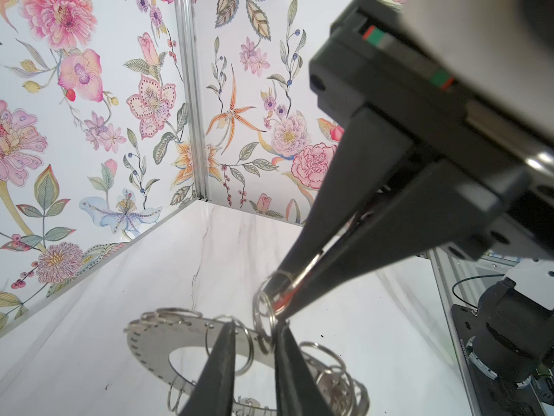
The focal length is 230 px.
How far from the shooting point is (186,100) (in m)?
0.73

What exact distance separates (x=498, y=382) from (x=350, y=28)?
19.89 inches

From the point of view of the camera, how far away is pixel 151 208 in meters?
0.70

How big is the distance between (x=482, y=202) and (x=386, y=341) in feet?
1.42

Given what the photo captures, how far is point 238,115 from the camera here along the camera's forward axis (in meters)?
0.72

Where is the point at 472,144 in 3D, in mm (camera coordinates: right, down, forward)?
(53, -16, 69)

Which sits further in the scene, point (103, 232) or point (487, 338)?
point (103, 232)

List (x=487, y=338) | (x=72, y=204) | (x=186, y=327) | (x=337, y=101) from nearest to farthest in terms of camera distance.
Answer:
1. (x=337, y=101)
2. (x=186, y=327)
3. (x=487, y=338)
4. (x=72, y=204)

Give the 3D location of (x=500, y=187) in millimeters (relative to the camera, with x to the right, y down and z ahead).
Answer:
(58, -5, 68)

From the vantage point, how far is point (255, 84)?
0.66 m

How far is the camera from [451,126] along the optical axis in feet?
0.23

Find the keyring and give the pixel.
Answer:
(157,346)

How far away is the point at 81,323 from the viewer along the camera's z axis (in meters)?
0.40

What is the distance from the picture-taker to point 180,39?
65.3 cm

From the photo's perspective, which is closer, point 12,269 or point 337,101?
point 337,101

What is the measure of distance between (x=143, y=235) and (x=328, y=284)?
695 millimetres

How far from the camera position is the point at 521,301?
332mm

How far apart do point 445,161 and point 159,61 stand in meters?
0.75
